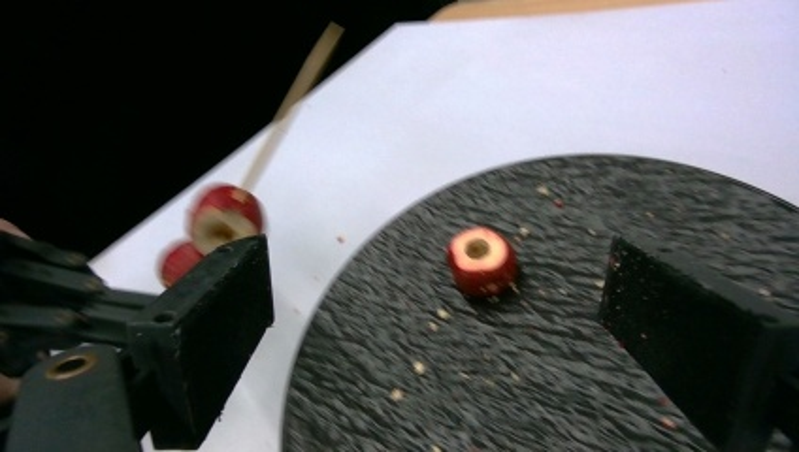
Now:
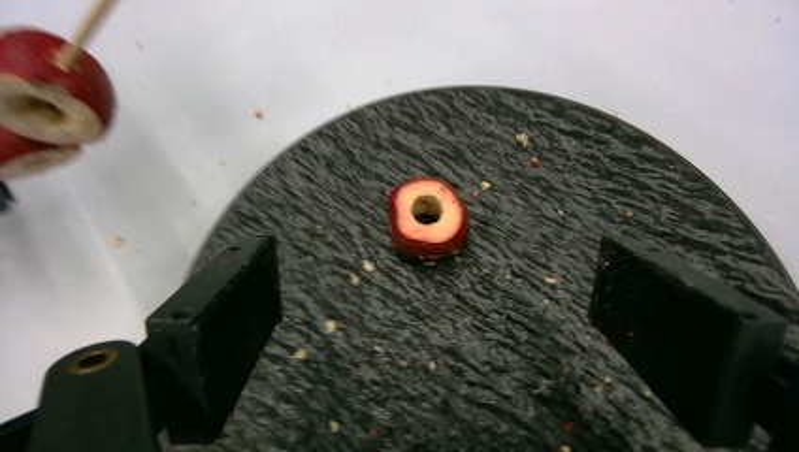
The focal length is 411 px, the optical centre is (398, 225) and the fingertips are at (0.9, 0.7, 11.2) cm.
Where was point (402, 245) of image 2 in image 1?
[464, 283]
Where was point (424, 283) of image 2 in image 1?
[492, 316]
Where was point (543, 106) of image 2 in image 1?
[552, 164]
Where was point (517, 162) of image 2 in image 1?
[545, 208]
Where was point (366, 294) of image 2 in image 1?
[444, 337]
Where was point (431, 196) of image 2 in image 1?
[479, 239]
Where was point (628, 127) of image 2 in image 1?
[622, 157]
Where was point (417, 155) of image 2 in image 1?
[464, 225]
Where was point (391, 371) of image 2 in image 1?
[477, 399]
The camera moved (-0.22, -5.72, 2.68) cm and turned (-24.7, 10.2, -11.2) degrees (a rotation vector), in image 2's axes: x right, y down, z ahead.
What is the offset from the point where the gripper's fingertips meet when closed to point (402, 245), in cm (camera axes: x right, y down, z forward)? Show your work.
Same point in image 1: (464, 283)
Lens distortion: small
Without the rotation = (464, 283) rotated by (24.7, -10.2, 11.2) degrees = (396, 108)
Parallax in y = 108 - 245 = -137 px
Pixels from centre = 108 - 225 = -117 px
Depth = (focal length * move down - pixels from centre * move ahead) / parallax = (411 * (-5.72) - (-117) * 2.68) / (-137) = (-2350.92 - (-313.56)) / (-137) = -2037.36 / (-137) = 14.9 cm
Right of the camera = (x - centre x) * depth / focal length = (402 - 398) * 14.9 / 411 = 0.1 cm
Down from the camera = (y - centre y) * depth / focal length = (245 - 225) * 14.9 / 411 = 0.7 cm
From the fingertips = (right, down, depth) - fingertips = (0.1, 0.7, 14.9) - (0.9, 0.7, 11.2) = (-0.8, 0.0, 3.7) cm
If I closed now, would that point be between the fingertips? no
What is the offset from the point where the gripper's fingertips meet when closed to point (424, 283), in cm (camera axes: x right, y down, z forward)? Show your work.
Same point in image 1: (492, 316)
Lens distortion: small
Without the rotation = (492, 316) rotated by (24.7, -10.2, 11.2) degrees = (415, 146)
Parallax in y = 146 - 283 = -137 px
Pixels from centre = 146 - 225 = -79 px
Depth = (focal length * move down - pixels from centre * move ahead) / parallax = (411 * (-5.72) - (-79) * 2.68) / (-137) = (-2350.92 - (-211.72)) / (-137) = -2139.2 / (-137) = 15.6 cm
Right of the camera = (x - centre x) * depth / focal length = (424 - 398) * 15.6 / 411 = 1.0 cm
Down from the camera = (y - centre y) * depth / focal length = (283 - 225) * 15.6 / 411 = 2.2 cm
From the fingertips = (right, down, depth) - fingertips = (1.0, 2.2, 15.6) - (0.9, 0.7, 11.2) = (0.1, 1.5, 4.4) cm
If I closed now, would that point be between the fingertips? no
